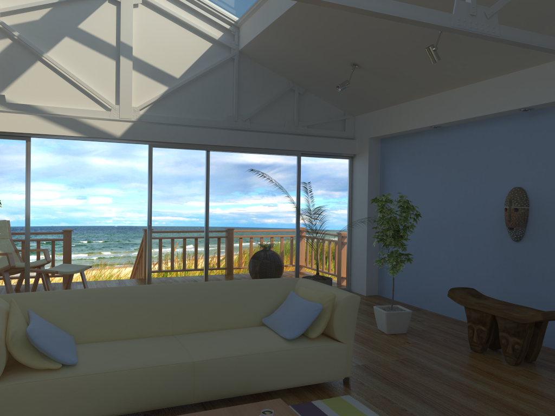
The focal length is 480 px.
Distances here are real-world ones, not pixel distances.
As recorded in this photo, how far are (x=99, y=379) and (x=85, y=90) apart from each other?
3.89 meters

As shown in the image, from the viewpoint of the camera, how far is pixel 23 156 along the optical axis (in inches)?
210

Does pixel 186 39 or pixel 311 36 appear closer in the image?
pixel 311 36

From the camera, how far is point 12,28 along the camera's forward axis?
204 inches

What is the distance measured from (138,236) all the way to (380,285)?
7.36 m

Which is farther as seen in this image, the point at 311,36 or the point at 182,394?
the point at 311,36

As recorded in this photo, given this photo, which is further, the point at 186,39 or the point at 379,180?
the point at 379,180

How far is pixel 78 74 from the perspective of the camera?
18.1 feet

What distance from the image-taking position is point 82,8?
552 centimetres

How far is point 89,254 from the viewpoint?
11.7 m

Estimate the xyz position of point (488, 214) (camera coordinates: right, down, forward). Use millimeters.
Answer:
(2210, 65, 5032)

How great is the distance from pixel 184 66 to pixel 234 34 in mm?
806

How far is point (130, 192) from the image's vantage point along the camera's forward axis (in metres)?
12.1

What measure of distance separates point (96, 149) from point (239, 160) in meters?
6.78

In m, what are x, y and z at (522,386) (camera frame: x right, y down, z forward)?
(1.75, 1.28, 3.44)

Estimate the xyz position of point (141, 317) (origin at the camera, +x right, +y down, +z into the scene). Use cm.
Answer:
(-96, 77, 339)

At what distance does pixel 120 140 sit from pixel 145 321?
2922 mm

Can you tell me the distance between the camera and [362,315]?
5533 mm

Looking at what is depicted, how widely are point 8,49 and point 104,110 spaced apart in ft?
3.76

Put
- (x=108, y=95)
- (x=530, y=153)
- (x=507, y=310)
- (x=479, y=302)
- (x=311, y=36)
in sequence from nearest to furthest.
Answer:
(x=507, y=310) < (x=479, y=302) < (x=530, y=153) < (x=311, y=36) < (x=108, y=95)

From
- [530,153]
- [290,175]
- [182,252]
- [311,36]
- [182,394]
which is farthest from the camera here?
[290,175]

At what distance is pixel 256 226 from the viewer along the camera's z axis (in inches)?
252

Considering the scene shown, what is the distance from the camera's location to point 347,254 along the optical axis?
7061 mm
